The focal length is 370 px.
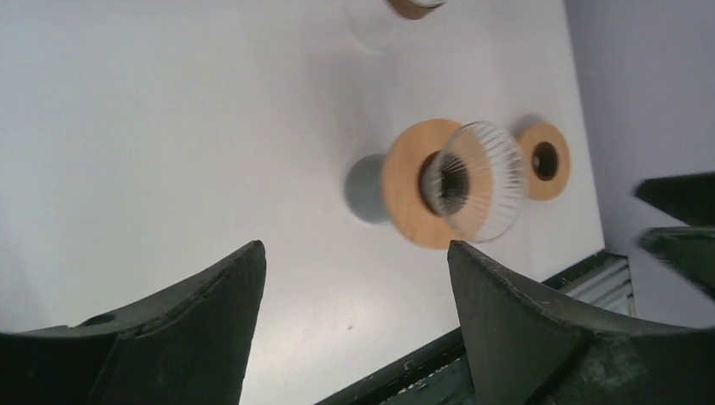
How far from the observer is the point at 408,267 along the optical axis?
487mm

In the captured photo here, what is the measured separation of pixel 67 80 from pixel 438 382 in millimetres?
549

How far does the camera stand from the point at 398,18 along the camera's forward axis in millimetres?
479

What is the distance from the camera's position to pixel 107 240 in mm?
345

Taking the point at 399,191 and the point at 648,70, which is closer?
the point at 399,191

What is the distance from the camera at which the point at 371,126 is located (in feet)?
1.52

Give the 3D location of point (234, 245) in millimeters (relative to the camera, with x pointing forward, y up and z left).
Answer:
(394, -46, 132)

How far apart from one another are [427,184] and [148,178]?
26.9 centimetres

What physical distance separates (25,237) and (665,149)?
855 mm

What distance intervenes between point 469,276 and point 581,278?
647 mm

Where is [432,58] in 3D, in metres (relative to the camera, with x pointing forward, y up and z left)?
(0.503, 0.198, -0.102)

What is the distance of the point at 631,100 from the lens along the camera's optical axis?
619 millimetres

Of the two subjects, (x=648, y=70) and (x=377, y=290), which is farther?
(x=648, y=70)

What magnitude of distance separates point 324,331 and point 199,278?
35.9 cm

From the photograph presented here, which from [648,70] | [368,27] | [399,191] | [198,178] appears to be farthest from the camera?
[648,70]

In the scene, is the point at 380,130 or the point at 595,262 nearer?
the point at 380,130

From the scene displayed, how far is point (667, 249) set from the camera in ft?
0.63

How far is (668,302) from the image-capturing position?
65.8 cm

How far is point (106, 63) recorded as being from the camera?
34.4cm

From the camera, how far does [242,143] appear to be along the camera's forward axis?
0.40 metres

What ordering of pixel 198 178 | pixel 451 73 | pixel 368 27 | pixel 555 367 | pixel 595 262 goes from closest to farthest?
pixel 555 367
pixel 198 178
pixel 368 27
pixel 451 73
pixel 595 262

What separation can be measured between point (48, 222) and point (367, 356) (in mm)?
365

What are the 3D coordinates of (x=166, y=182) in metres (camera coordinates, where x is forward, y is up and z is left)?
(0.366, 0.020, 0.191)
